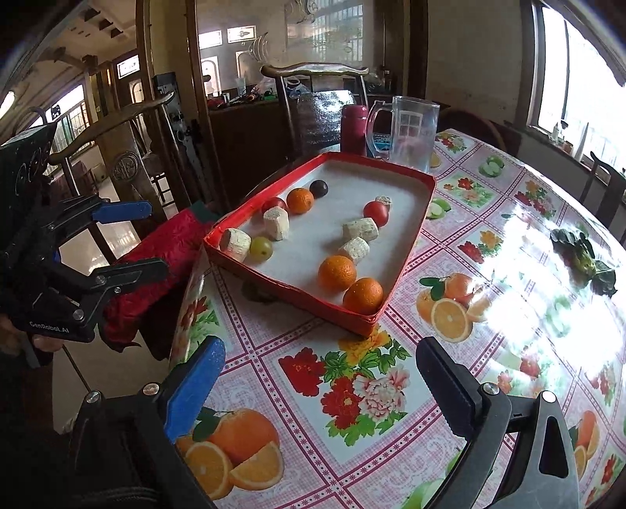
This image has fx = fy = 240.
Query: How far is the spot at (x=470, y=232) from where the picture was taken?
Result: 28.9 cm
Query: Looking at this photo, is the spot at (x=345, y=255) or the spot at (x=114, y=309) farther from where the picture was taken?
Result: the spot at (x=114, y=309)
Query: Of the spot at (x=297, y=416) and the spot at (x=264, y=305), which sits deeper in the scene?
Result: the spot at (x=264, y=305)
